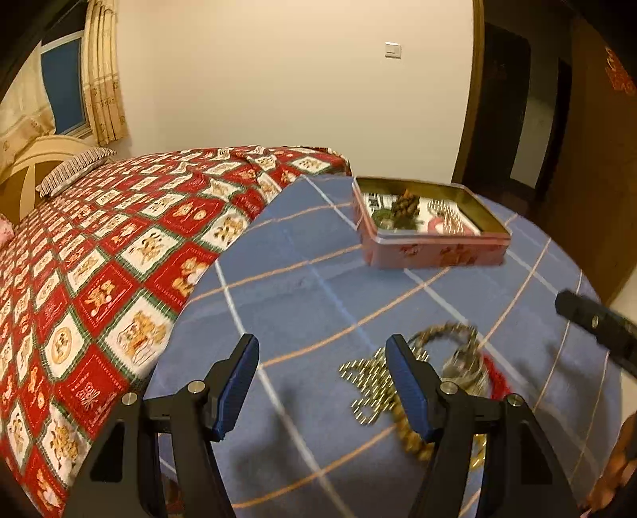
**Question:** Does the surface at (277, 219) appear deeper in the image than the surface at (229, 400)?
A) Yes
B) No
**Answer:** A

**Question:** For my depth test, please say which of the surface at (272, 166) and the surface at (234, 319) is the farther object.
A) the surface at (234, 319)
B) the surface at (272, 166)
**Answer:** B

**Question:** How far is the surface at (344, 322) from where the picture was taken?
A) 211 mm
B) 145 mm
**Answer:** A

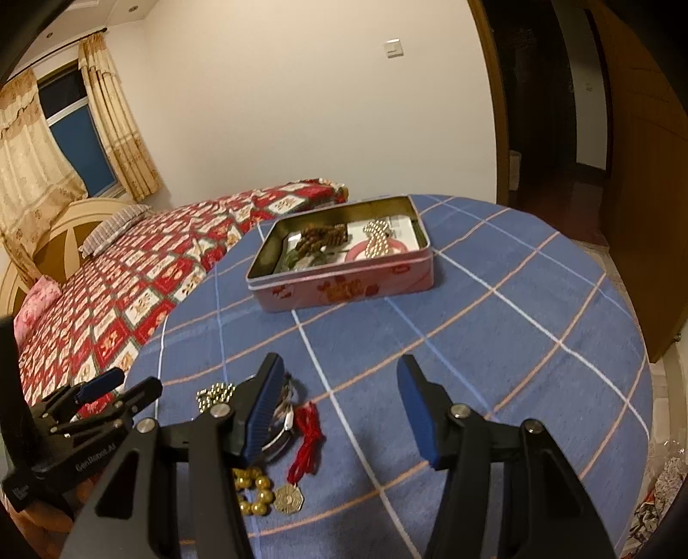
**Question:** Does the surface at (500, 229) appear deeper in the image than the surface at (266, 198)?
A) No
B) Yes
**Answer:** A

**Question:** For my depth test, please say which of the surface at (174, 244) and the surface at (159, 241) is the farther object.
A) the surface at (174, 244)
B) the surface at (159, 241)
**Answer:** B

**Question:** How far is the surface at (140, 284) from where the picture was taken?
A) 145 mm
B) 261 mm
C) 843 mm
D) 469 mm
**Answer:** D

